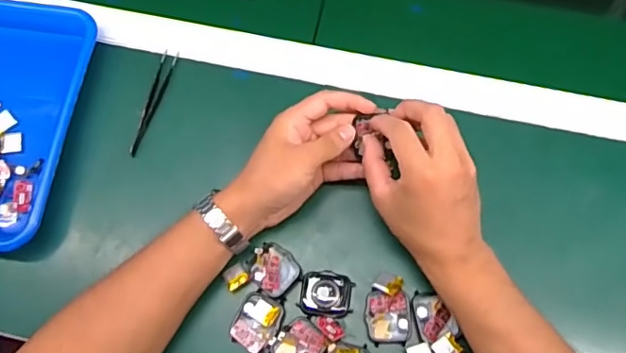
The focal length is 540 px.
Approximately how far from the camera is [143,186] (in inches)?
20.27

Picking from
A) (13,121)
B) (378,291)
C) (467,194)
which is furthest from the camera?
(13,121)

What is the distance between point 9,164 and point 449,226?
0.41 meters

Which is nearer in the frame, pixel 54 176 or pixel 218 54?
pixel 54 176

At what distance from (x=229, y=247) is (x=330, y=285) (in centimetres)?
9.4

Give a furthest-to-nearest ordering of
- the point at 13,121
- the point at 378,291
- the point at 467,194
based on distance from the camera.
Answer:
the point at 13,121, the point at 378,291, the point at 467,194

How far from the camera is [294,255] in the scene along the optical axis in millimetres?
481

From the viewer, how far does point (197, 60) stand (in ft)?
1.81

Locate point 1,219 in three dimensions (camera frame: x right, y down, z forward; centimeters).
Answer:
(-28.8, 4.0, 50.6)

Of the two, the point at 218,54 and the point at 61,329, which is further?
the point at 218,54

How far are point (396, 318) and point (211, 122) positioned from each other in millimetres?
259

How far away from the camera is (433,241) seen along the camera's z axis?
409 millimetres

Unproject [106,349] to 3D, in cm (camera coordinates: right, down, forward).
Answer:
(-15.7, 13.2, 41.2)

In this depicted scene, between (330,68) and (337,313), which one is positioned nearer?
(337,313)

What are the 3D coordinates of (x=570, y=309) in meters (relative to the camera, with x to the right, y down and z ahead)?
(0.223, 0.115, 0.463)

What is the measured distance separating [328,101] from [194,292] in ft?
0.63

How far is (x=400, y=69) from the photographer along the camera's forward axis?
595mm

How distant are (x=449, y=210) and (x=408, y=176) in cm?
4.2

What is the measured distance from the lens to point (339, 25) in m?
0.59

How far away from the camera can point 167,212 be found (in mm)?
515

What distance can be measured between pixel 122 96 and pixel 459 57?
370 millimetres

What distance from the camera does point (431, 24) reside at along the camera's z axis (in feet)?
1.99

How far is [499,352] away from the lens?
39.8 centimetres
